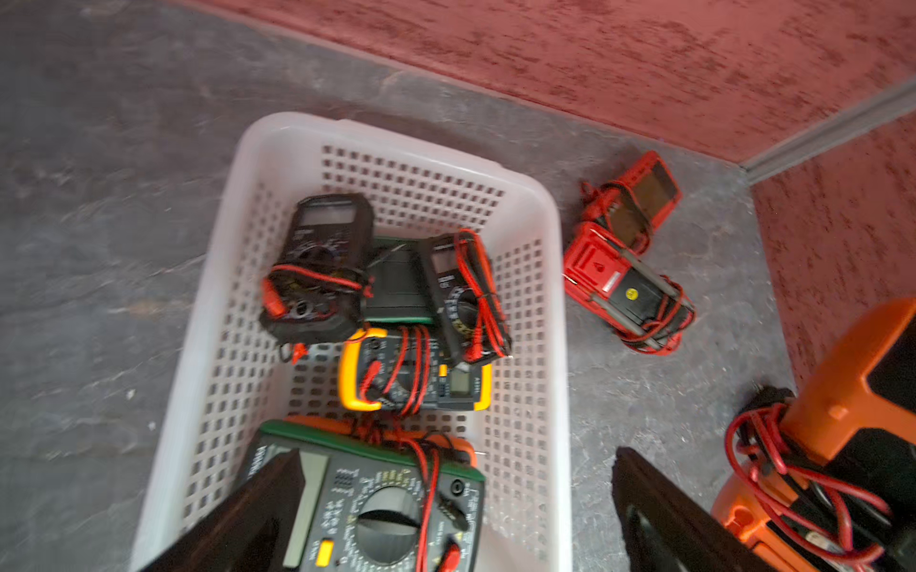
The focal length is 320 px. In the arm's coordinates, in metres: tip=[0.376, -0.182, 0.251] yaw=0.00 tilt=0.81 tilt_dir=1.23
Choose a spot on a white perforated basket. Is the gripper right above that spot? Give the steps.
White perforated basket: pixel (346, 128)
Spot straight below the gripper: (376, 412)
Error right in the image ≈ -0.045 m
Error up in the image ≈ 0.204 m
Image right, in the arm's axes = (cos(yaw), sin(yaw)) = (cos(0.00), sin(0.00)) = (1.000, 0.000)
Image up, in the arm's axes = (-sin(yaw), cos(yaw)) = (0.000, 1.000)
Move = error right * image right + error up * image up = -0.045 * (1.000, 0.000) + 0.204 * (0.000, 1.000) = (-0.045, 0.204) m
Goal = tip + move = (0.376, -0.182) + (-0.045, 0.204) = (0.331, 0.022) m
Distance to move = sqrt((-0.045)^2 + 0.204^2) = 0.209 m
Lined up (within 0.02 m)? 0.209 >= 0.02, so no
